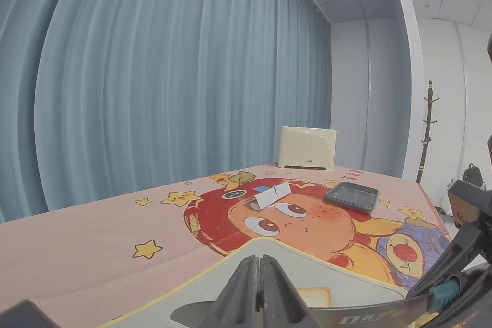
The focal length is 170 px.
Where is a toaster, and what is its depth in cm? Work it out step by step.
Pixel: (304, 146)
Opposite edges: (279, 146), (335, 150)
Span in the image = sqrt((335 - 279)**2 + (150 - 146)**2) = 56 px
Real span ~ 22.2 cm
Distance from the camera = focal length * real span / span in the image = 170 * 22.2 / 56 = 67.4 cm
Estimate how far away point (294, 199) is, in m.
0.356
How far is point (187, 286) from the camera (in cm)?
13.4
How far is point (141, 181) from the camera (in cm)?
75.8
